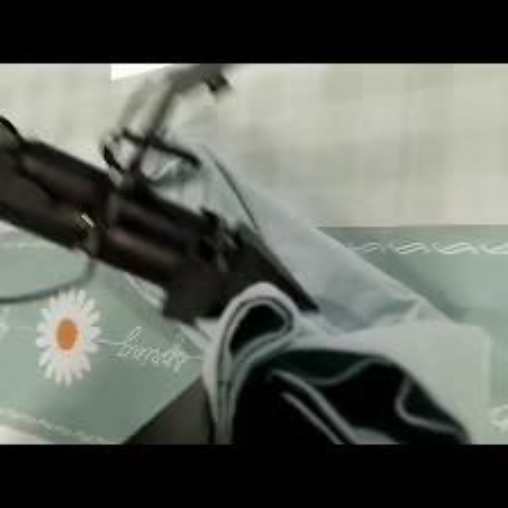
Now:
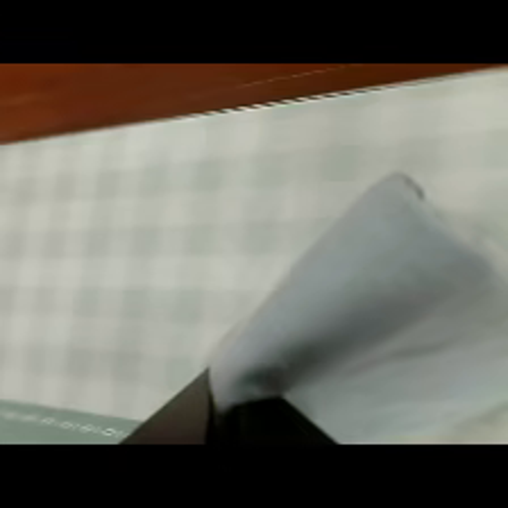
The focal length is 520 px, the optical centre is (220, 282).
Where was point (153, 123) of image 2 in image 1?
out of view
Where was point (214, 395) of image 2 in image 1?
on the gripper
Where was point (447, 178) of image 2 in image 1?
out of view
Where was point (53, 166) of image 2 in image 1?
out of view
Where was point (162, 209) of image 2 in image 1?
out of view
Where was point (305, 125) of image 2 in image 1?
out of view
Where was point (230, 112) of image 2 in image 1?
out of view
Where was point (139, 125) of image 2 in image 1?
out of view
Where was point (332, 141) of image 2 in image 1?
out of view
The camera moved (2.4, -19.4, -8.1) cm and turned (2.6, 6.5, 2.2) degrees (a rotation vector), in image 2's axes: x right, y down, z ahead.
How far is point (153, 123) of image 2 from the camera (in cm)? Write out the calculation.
Same point in image 1: out of view, so can't triangulate
Estimated depth ~ 68.1 cm
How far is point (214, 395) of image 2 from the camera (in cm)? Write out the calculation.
Same point in image 1: it moves with the camera, so can't triangulate
Estimated depth ~ 16.3 cm
